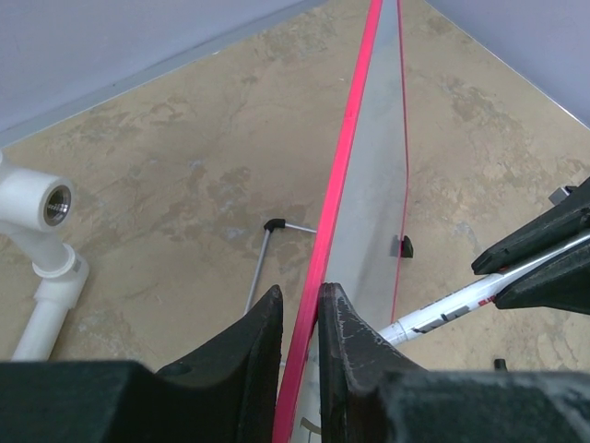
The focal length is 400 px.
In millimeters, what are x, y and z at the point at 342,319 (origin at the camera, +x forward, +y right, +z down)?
(104, 13, 26)

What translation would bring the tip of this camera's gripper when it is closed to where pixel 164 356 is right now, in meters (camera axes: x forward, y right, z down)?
(0.235, -0.127, 0.102)

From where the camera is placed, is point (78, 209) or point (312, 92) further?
point (312, 92)

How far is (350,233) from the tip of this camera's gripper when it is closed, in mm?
45

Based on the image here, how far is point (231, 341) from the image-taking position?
91 millimetres

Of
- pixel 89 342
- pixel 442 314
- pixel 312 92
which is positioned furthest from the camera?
pixel 312 92

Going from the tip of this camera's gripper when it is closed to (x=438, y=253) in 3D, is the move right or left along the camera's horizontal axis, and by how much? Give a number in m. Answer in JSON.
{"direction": "right", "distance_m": 0.172}

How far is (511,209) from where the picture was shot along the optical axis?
0.522 metres

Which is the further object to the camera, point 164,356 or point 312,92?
point 312,92

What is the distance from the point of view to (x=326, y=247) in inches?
5.90

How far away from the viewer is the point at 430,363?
410mm

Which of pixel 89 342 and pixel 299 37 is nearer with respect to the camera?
pixel 89 342

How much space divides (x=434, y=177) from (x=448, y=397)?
1.750ft

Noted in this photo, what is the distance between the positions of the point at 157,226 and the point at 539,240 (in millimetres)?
382

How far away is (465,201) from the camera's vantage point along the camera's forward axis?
51.7 cm

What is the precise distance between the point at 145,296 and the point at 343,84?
39.9 cm

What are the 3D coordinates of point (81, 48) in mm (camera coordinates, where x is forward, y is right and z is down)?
(492, -253, -206)

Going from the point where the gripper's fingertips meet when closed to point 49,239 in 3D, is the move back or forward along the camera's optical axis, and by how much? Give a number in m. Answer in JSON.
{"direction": "forward", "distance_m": 0.178}

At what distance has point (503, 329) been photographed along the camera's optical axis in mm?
438

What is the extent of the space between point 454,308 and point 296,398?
0.077 metres

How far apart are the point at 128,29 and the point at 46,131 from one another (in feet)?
0.532

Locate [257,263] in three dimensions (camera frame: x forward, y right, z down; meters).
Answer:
(0.436, -0.040, 0.046)

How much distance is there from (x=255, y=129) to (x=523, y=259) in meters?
0.417

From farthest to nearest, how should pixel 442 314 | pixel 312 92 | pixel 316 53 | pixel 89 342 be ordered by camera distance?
pixel 316 53 → pixel 312 92 → pixel 89 342 → pixel 442 314

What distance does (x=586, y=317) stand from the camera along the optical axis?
458 millimetres

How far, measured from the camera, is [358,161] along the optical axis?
18.8cm

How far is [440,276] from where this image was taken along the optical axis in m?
0.460
